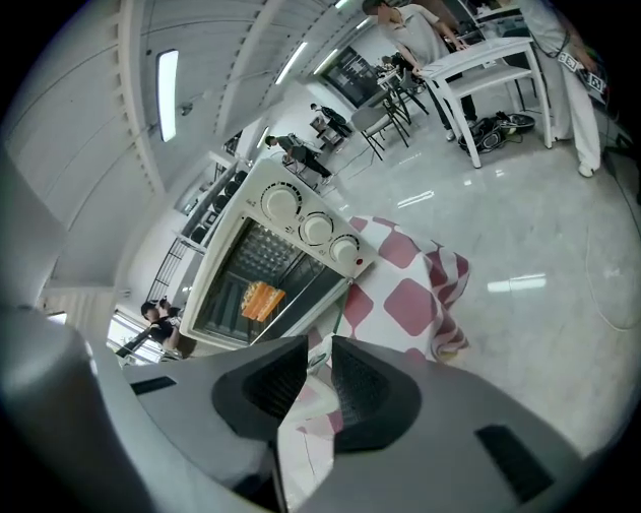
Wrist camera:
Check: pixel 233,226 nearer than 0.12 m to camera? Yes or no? No.
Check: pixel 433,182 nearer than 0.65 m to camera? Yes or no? No.
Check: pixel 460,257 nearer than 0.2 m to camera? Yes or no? No.
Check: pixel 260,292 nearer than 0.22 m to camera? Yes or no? No.
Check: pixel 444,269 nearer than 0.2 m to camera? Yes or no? No.
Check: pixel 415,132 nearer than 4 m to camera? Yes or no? Yes.
